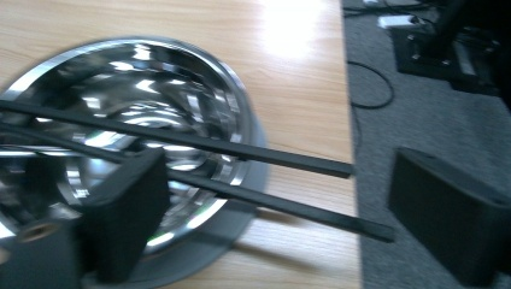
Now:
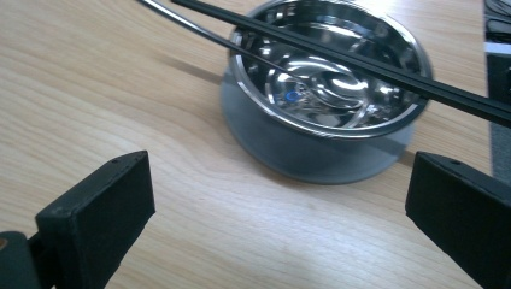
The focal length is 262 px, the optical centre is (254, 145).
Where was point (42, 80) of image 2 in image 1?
out of view
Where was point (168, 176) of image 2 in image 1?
out of view
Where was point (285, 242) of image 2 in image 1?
out of view
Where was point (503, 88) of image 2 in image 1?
[407, 57]
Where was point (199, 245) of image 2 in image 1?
out of view
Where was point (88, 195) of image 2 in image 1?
on the gripper
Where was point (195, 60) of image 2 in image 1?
out of view
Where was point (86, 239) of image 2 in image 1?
on the gripper
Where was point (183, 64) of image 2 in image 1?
out of view
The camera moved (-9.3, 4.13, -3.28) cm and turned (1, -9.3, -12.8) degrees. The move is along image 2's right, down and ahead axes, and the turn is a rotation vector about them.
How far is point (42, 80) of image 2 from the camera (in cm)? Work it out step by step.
In image 1: out of view, so can't triangulate
Estimated depth ≈ 21.6 cm
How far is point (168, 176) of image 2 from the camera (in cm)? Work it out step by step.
In image 1: out of view, so can't triangulate
Estimated depth ≈ 17.9 cm
